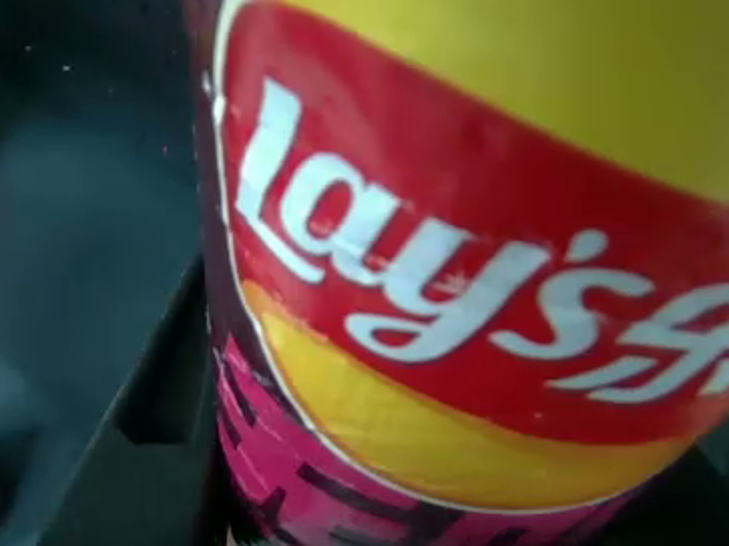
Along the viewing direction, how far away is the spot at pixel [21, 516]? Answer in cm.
approx. 29.3 cm
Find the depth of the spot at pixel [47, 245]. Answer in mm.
approx. 420 mm
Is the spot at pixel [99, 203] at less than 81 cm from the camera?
yes
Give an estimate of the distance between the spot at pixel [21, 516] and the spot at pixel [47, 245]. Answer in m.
approx. 0.190 m
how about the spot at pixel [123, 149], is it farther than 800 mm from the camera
no
